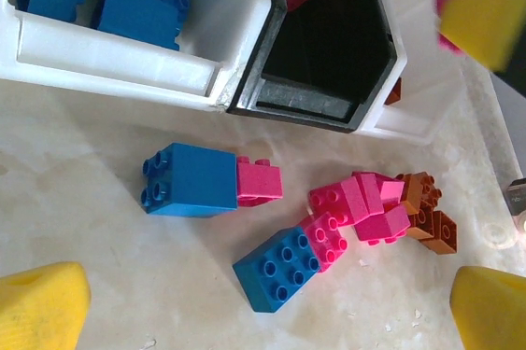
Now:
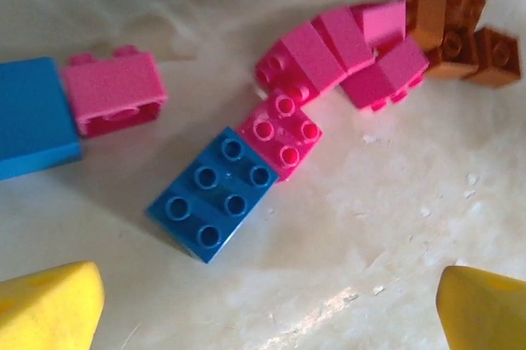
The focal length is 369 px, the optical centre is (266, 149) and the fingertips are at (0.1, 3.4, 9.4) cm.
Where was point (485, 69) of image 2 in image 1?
[436, 238]
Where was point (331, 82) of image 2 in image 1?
[361, 217]
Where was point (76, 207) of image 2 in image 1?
[197, 249]
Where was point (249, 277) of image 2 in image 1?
[280, 336]
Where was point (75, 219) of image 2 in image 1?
[194, 258]
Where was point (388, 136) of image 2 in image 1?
[373, 265]
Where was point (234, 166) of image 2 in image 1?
[300, 253]
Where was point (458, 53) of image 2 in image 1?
[423, 222]
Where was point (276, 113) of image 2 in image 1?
[327, 226]
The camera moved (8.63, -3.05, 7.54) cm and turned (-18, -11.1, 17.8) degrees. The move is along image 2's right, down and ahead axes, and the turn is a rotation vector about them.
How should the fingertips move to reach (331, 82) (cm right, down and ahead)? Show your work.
Match in image 1: (361, 217)
Lens distortion: small
Without the rotation = (361, 217) rotated by (18, 11.1, -17.8) degrees = (442, 55)
Disparity in x = 442 - 331 = 111 px
Pixels from centre = 442 - 266 = 176 px
Depth = (focal length * move right - pixels from centre * move ahead) / disparity = (369 * 8.63 - 176 * 7.54) / 111 = (3184.47 - 1327.04) / 111 = 1857.43 / 111 = 16.7 cm
Right of the camera = (x - centre x) * depth / focal length = (331 - 266) * 16.7 / 369 = 2.9 cm
Down from the camera = (y - centre y) * depth / focal length = (82 - 149) * 16.7 / 369 = -3.0 cm
From the fingertips = (right, down, depth) - fingertips = (2.9, -3.0, 16.7) - (0.1, 3.4, 9.4) = (2.8, -6.4, 7.3) cm
If I closed now, would that point be between the fingertips? no
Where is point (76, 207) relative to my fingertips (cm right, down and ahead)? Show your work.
Match in image 1: (197, 249)
Lens distortion: small
Without the rotation = (197, 249) rotated by (18, 11.1, -17.8) degrees = (285, 136)
Disparity in x = 285 - 76 = 209 px
Pixels from centre = 285 - 266 = 19 px
Depth = (focal length * move right - pixels from centre * move ahead) / disparity = (369 * 8.63 - 19 * 7.54) / 209 = (3184.47 - 143.26) / 209 = 3041.21 / 209 = 14.6 cm
Right of the camera = (x - centre x) * depth / focal length = (76 - 266) * 14.6 / 369 = -7.5 cm
Down from the camera = (y - centre y) * depth / focal length = (207 - 149) * 14.6 / 369 = 2.3 cm
From the fingertips = (right, down, depth) - fingertips = (-7.5, 2.3, 14.6) - (0.1, 3.4, 9.4) = (-7.6, -1.1, 5.2) cm
If I closed now, would that point be between the fingertips? no
